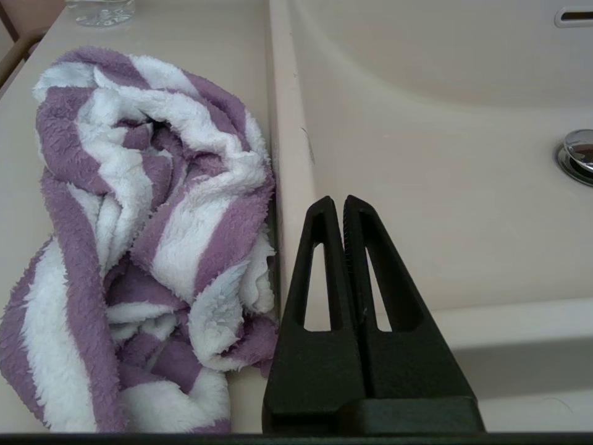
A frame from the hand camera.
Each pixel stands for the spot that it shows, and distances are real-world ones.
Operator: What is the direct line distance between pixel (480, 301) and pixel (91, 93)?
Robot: 277mm.
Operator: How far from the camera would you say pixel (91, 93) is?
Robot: 242mm.
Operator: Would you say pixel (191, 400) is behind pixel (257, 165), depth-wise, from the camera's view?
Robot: No.
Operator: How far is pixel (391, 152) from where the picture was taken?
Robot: 353mm.
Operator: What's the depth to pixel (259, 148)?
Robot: 243mm.
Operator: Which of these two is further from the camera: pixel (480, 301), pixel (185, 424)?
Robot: Pixel (480, 301).
